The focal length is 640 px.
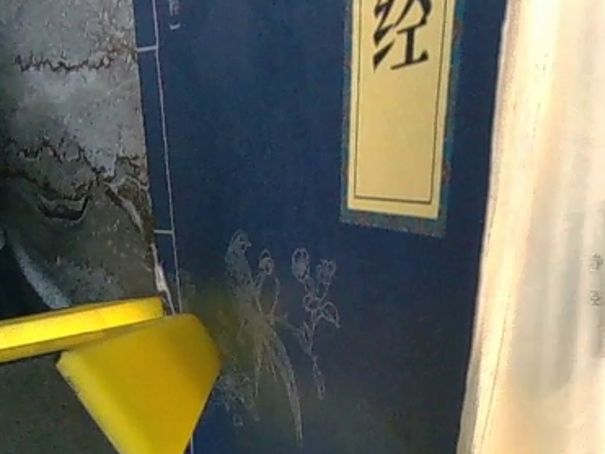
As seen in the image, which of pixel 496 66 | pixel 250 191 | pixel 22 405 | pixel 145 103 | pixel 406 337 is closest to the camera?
pixel 496 66

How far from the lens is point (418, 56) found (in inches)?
3.49

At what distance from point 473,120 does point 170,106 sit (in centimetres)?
11.1

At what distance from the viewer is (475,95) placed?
8.1 cm

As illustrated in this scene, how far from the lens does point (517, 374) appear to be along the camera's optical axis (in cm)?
11.4

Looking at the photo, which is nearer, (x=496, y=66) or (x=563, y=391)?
(x=496, y=66)

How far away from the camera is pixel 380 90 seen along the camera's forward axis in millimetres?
97

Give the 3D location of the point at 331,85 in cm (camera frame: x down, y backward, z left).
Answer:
(-2.4, -11.0, -0.5)

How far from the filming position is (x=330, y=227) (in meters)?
0.116

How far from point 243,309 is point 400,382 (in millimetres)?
61

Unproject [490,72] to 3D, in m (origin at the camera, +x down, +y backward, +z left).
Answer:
(-0.019, -0.078, -0.023)

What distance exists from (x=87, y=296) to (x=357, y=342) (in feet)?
0.503

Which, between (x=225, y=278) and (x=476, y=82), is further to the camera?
(x=225, y=278)

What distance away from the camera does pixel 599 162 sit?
10.7cm

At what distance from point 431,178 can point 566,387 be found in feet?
0.179

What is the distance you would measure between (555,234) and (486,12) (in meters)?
0.047

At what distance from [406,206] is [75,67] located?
16.2cm

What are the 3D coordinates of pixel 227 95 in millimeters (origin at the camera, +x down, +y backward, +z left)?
(-29, -148, 16)

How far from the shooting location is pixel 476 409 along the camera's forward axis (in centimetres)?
9.0

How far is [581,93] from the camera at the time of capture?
105 millimetres

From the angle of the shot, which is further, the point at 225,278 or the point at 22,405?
the point at 225,278

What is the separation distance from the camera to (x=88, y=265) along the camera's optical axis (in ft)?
0.768

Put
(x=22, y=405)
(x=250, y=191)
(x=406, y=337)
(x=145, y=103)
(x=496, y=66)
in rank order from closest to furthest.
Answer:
(x=496, y=66), (x=406, y=337), (x=22, y=405), (x=250, y=191), (x=145, y=103)
